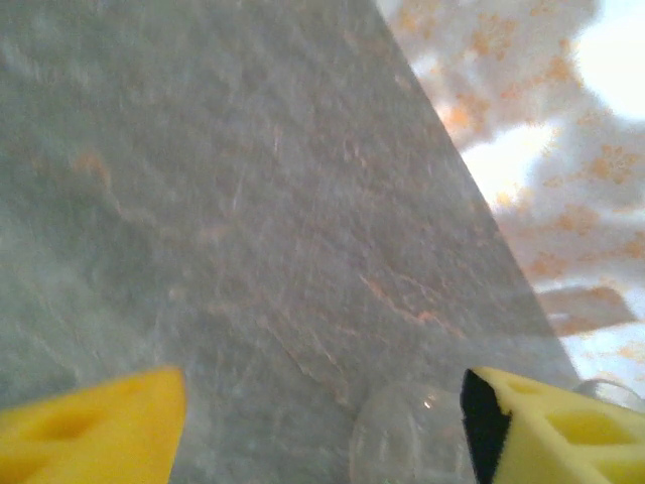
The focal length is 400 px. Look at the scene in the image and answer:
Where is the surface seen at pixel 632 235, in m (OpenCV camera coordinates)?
(0.435, -0.011, 0.543)

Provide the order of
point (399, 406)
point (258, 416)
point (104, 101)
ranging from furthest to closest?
point (399, 406) → point (258, 416) → point (104, 101)

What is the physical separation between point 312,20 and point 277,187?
19.6cm

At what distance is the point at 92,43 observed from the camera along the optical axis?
0.22 meters

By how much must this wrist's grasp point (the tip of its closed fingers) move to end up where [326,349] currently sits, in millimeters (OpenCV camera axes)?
(5, 44, 201)

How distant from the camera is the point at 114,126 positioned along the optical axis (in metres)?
0.22

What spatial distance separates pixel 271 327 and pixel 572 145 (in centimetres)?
46.7

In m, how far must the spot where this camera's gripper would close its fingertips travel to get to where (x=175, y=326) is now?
0.15

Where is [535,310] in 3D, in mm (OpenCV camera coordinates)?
(359, 110, 648)

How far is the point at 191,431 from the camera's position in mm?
211

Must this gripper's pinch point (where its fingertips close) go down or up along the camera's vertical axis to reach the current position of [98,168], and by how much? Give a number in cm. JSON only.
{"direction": "up", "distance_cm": 7.4}

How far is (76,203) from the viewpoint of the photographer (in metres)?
0.20

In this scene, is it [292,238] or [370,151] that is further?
[370,151]

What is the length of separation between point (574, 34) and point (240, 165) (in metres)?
0.41

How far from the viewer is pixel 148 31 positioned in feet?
0.82

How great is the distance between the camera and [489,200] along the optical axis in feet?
1.96

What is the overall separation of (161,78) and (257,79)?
0.08 meters

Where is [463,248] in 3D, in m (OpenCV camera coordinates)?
(0.185, 0.007, 0.502)

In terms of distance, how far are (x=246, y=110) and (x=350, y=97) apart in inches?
5.64

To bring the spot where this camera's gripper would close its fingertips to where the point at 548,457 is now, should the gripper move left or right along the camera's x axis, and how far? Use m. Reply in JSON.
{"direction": "right", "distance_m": 0.034}

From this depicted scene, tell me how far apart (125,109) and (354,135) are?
8.66 inches

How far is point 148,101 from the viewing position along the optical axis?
9.39 inches

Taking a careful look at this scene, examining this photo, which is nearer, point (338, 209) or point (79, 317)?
point (79, 317)

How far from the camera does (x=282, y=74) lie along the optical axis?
333 millimetres

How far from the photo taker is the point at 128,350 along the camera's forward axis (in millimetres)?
199

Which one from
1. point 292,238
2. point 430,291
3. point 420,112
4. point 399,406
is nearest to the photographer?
point 292,238

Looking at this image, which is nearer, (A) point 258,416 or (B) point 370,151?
(A) point 258,416
